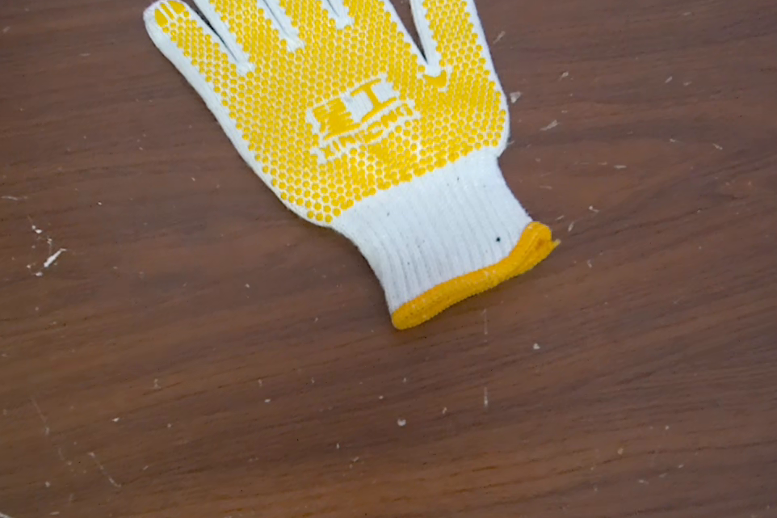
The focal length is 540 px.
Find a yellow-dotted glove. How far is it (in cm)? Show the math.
Pixel: (367, 123)
Endpoints: (267, 183), (478, 20)
Apparent size = sqrt((478 - 267)^2 + (183 - 20)^2) = 267 px
Actual size ≈ 13.3 cm
Distance = focal length * actual size / apparent size = 540 * 13.3 / 267 = 26.9 cm
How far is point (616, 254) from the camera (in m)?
0.24
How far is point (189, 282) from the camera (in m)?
0.23
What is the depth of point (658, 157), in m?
0.25
